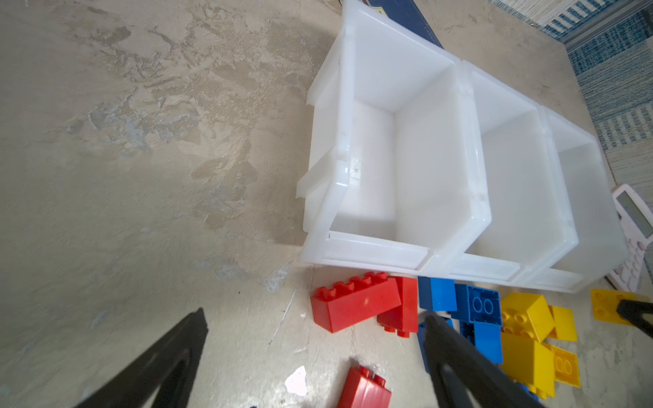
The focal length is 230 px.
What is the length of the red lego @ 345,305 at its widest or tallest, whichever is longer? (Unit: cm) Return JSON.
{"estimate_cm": 6.9}
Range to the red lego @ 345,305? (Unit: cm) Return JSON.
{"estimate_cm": 16.3}
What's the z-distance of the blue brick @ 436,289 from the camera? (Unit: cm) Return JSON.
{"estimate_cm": 21.9}
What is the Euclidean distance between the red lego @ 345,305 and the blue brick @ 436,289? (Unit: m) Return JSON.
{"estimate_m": 0.110}
